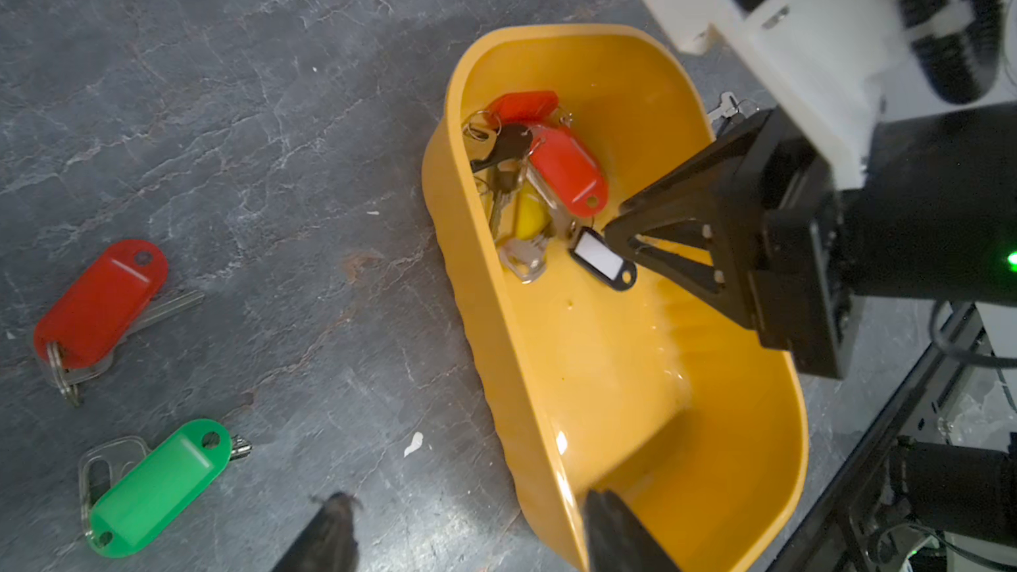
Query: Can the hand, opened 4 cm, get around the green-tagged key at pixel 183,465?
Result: yes
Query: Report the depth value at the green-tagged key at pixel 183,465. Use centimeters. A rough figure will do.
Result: Estimated at 16 cm.
